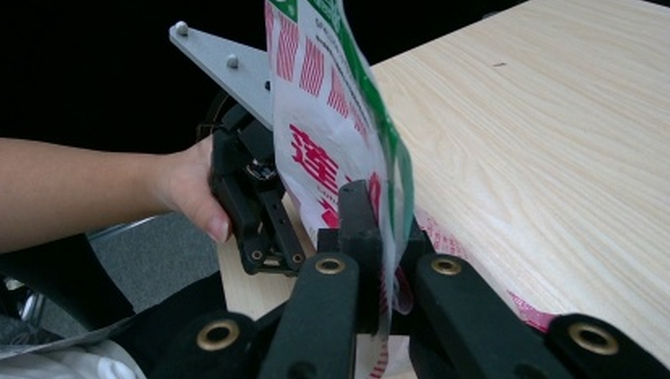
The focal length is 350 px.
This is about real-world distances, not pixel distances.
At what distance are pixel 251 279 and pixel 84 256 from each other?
251 mm

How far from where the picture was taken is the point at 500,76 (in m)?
0.405

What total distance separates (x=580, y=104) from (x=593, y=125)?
3.3 cm

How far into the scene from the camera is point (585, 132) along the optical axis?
0.324m

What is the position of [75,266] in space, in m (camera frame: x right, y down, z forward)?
(-0.301, 0.089, 0.405)

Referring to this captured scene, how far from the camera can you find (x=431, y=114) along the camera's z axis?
39.0 cm

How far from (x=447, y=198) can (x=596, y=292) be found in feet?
0.408

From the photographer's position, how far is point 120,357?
1.077 feet

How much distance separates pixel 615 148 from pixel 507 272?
0.162 m

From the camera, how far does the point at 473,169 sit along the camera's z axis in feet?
1.065

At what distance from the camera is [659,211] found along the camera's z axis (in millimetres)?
258

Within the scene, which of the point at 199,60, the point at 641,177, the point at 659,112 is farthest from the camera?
the point at 659,112

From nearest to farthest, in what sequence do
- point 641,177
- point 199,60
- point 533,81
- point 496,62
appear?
point 199,60
point 641,177
point 533,81
point 496,62

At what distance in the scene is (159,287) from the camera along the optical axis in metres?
1.108

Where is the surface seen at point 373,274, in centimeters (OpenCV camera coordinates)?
(0.9, 2.0, 8.1)

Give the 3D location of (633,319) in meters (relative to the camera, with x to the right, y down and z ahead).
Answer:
(0.187, 0.082, 0.217)

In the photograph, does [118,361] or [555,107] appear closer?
[118,361]

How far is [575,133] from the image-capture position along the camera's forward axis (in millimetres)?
325

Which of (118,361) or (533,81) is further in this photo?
(533,81)

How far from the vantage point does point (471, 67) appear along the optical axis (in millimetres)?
430

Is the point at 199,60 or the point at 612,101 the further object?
the point at 612,101

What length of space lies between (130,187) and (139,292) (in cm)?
99.5

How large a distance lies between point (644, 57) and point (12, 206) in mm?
616
